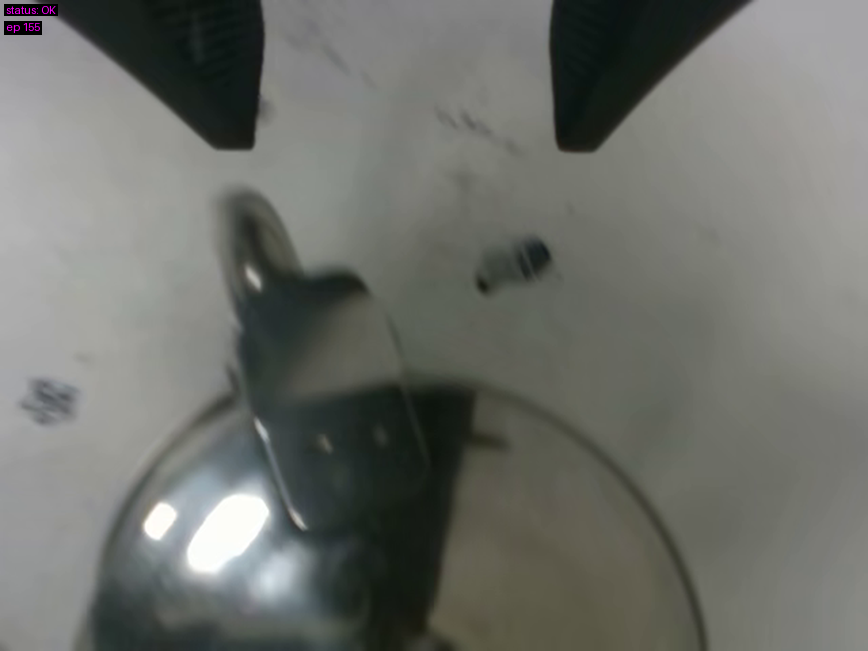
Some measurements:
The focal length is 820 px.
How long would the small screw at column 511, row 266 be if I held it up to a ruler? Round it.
Roughly 2 cm
